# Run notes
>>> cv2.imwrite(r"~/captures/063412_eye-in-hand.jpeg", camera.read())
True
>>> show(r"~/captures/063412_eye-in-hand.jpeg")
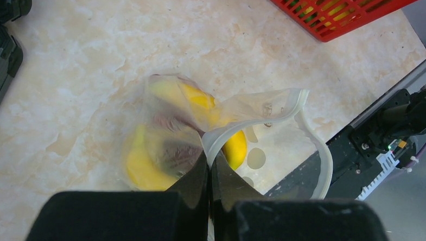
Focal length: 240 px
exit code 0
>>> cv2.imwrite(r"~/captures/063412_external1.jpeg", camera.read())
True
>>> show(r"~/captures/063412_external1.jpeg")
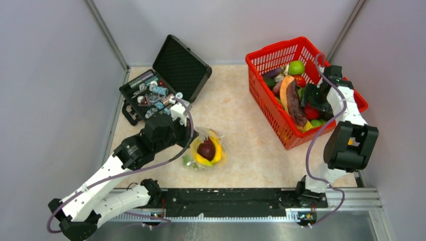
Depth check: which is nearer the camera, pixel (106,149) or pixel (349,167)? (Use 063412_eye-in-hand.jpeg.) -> pixel (106,149)
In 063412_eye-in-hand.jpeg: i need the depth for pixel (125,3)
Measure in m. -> about 0.391 meters
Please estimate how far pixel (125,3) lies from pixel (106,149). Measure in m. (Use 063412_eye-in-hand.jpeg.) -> about 0.242 meters
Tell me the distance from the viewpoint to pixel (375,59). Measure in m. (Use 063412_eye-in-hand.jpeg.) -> about 0.526 meters
